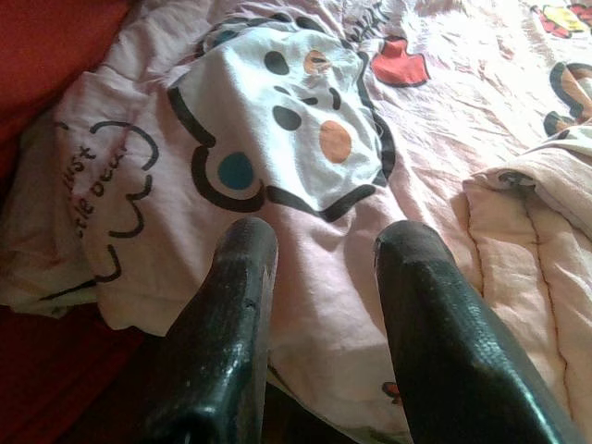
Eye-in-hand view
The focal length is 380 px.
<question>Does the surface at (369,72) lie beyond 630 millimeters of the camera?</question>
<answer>No.</answer>
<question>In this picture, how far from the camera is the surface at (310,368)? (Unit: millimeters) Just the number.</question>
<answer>242</answer>
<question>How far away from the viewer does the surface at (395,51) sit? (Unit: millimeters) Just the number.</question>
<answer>350</answer>
